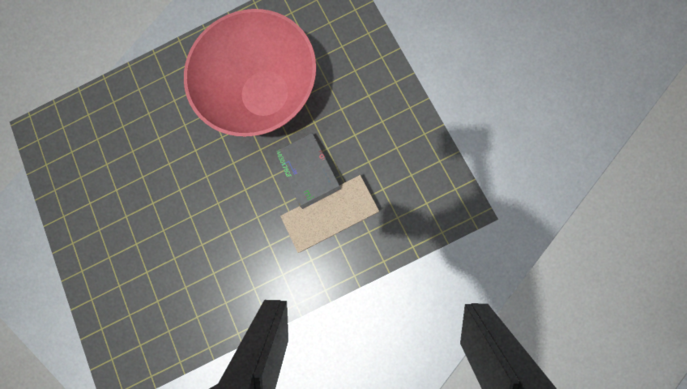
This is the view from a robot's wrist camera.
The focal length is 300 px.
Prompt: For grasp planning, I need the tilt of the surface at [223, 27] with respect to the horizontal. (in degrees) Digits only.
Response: 67

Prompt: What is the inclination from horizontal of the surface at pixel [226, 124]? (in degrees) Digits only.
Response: 58

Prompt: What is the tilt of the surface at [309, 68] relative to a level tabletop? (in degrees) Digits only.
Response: 60

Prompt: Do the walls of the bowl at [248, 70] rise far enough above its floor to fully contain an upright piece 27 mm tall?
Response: yes

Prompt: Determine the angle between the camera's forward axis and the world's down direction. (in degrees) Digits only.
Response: 9

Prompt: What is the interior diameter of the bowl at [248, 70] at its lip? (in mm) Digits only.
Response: 138

